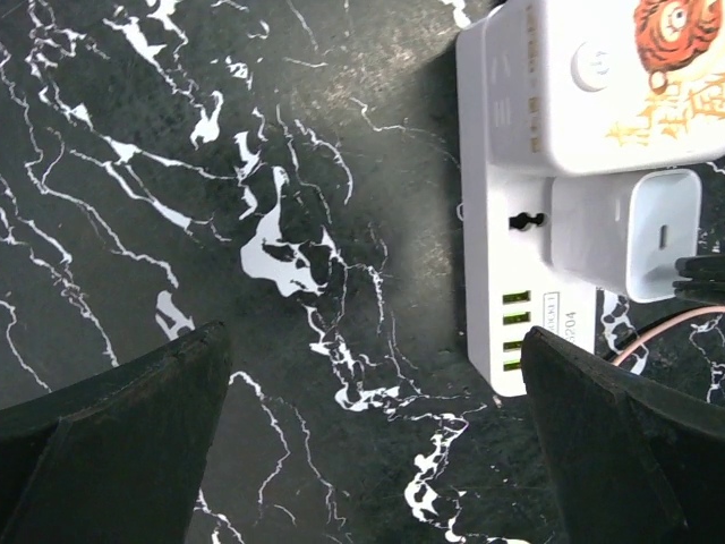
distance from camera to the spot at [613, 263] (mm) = 156
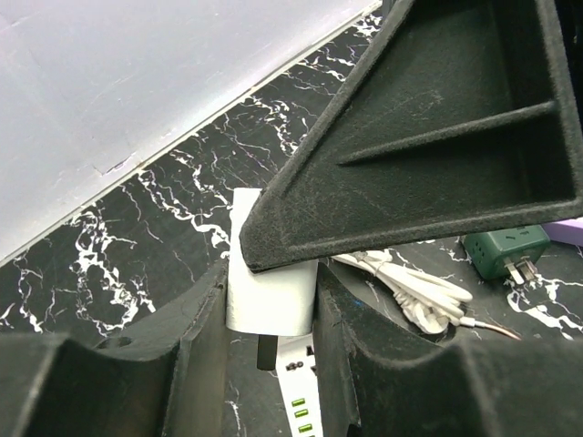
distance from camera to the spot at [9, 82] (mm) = 460
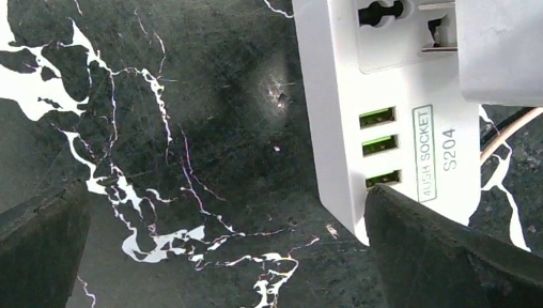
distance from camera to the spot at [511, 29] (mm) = 114
